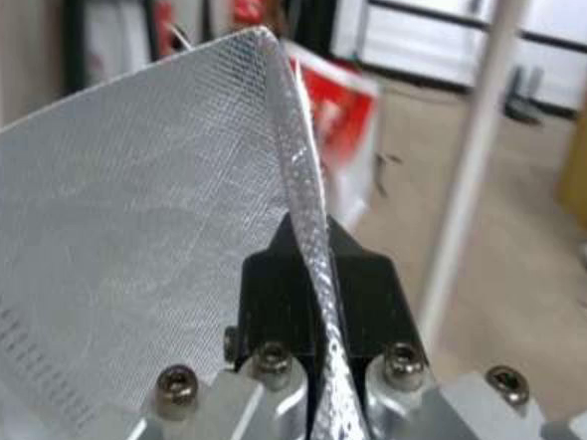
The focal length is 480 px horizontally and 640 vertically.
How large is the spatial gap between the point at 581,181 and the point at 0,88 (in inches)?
69.03

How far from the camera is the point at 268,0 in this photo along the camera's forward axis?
103.71 inches

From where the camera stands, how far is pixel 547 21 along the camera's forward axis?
2796 mm

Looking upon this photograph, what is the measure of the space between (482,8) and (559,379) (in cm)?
219.4

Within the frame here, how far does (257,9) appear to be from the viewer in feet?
8.152

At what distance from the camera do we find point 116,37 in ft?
3.415

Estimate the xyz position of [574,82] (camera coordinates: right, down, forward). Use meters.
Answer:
(1.608, -0.594, 2.858)

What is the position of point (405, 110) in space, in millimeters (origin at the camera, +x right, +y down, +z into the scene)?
(550, -405, 2443)

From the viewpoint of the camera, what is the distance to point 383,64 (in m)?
2.925

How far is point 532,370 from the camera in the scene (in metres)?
1.015

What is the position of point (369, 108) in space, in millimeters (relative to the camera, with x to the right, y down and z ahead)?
(184, -206, 1203)

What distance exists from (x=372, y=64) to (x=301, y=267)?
293.1 centimetres

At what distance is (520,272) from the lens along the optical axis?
1.335 m

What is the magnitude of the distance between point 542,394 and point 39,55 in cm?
113.7

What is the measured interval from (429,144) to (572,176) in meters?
0.541

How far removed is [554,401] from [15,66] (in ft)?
3.762

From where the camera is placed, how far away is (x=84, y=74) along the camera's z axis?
0.973 meters

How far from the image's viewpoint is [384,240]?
4.403 feet
